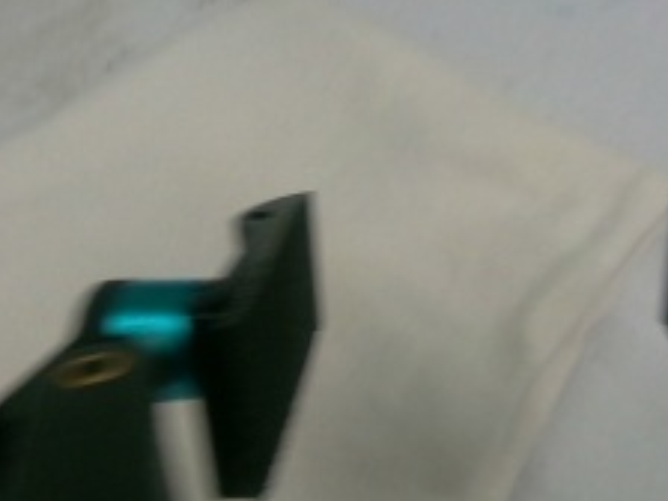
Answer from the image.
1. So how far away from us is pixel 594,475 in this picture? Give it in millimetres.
140 mm.
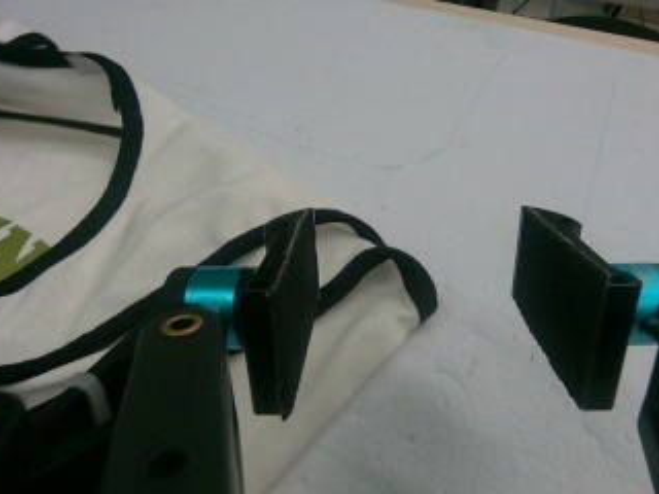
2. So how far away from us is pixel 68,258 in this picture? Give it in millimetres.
181 mm.
